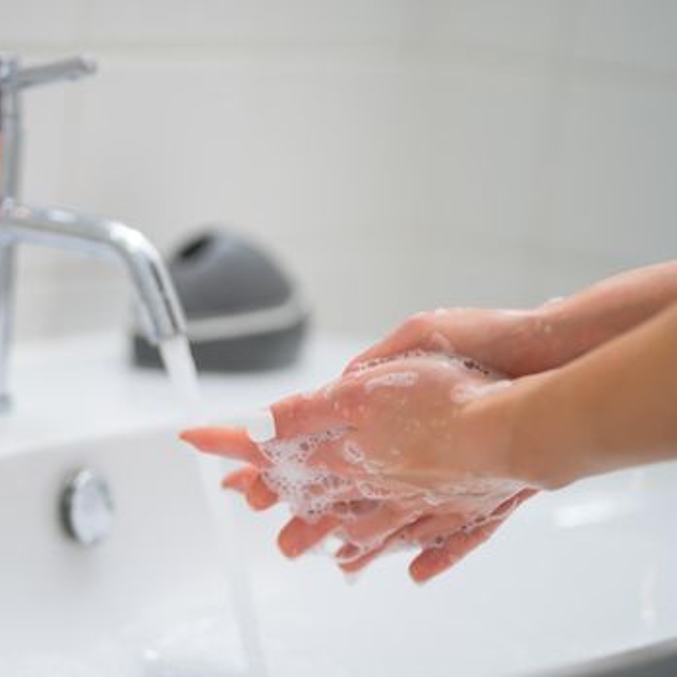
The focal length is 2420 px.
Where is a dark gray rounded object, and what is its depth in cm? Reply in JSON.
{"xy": [233, 306], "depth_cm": 143.7}
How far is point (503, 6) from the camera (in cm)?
167.4
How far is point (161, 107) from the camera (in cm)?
151.9
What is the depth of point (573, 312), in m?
1.097
